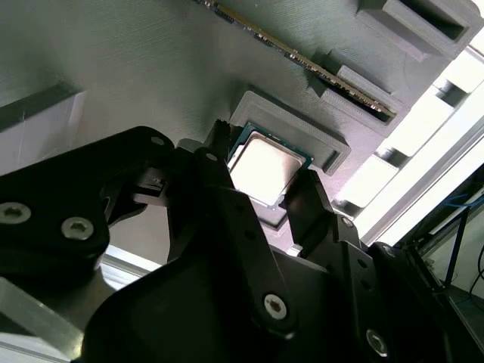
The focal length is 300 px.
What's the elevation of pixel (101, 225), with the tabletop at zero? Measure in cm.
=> 9.2 cm.
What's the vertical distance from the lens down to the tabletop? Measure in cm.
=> 14.3 cm.
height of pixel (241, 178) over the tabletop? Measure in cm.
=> 1.8 cm.
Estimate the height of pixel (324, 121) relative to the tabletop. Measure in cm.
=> 0.0 cm.
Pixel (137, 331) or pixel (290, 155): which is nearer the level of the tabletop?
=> Pixel (290, 155).
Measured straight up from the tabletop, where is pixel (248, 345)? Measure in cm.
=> 11.1 cm.
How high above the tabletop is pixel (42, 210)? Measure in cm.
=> 9.3 cm.
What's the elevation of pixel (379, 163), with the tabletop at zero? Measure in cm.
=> 0.0 cm.
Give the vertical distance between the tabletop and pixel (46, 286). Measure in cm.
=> 10.5 cm.
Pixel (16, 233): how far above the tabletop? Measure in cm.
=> 10.1 cm.
